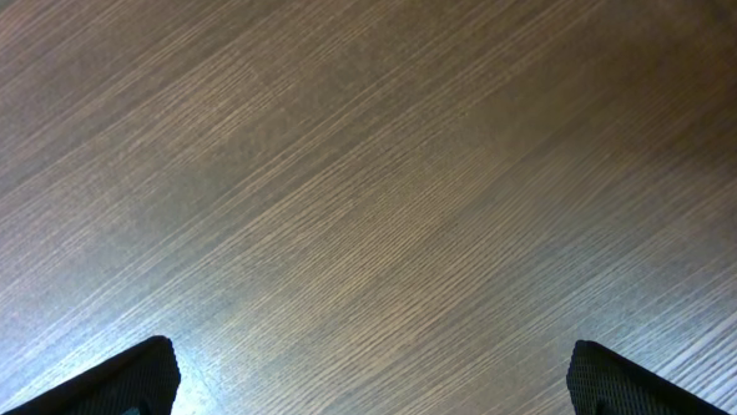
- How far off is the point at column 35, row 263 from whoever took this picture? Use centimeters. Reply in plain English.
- The depth is 30.4 centimeters.
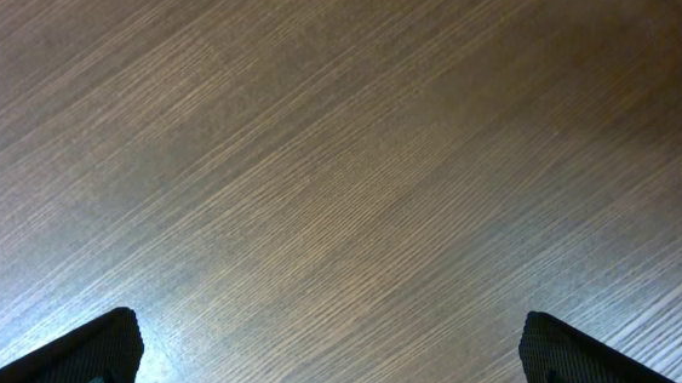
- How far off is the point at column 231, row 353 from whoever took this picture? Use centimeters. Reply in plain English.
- The depth is 28.9 centimeters.
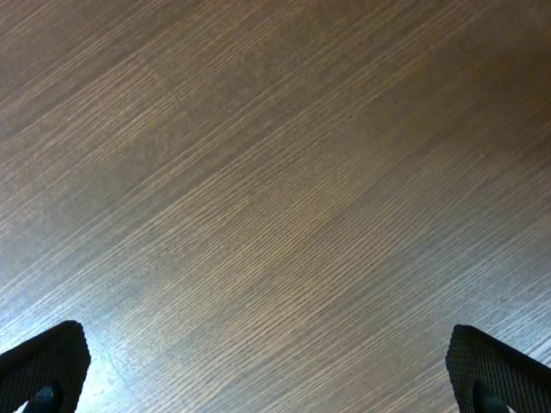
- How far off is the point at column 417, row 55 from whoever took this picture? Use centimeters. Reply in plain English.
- The depth is 28.9 centimeters.
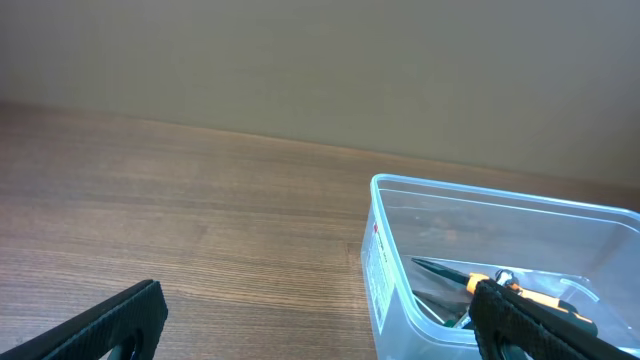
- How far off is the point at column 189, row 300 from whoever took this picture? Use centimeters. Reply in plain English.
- The depth is 28.0 centimeters.
